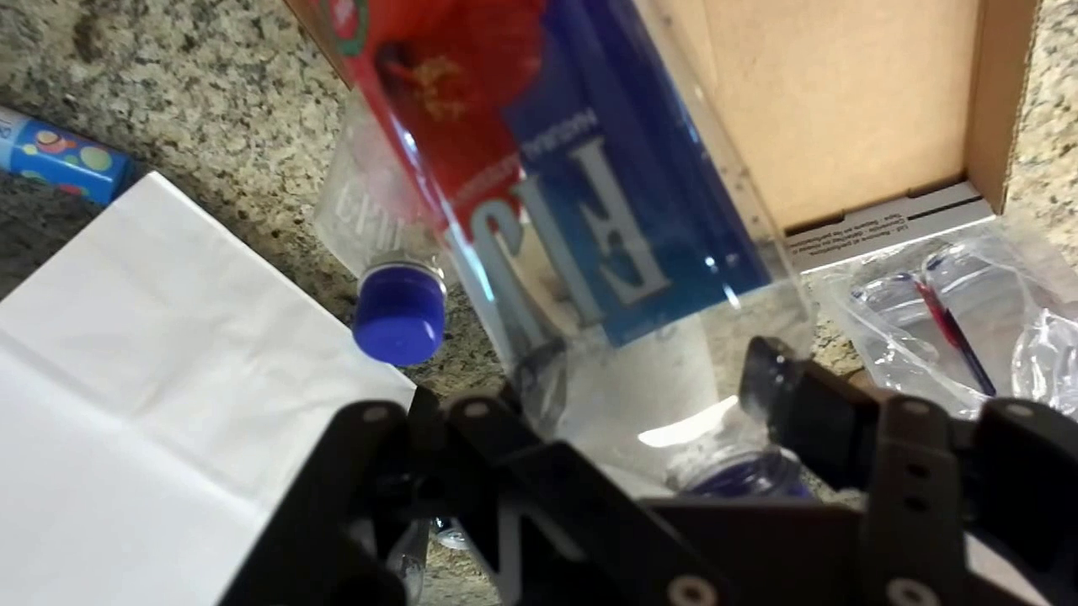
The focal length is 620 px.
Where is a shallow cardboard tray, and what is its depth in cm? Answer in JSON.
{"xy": [843, 109], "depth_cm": 37.9}
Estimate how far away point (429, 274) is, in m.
0.221
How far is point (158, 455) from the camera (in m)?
0.308
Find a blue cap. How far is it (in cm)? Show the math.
Position in the image: (400, 316)
Edges: (392, 364), (410, 262)
Apparent span = sqrt((410 - 392)^2 + (364 - 262)^2) = 104 px
Physical span: about 3.7 cm
Distance = focal length * physical span / apparent span = 620 * 3.7 / 104 = 22.1 cm
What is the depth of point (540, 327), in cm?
13.2
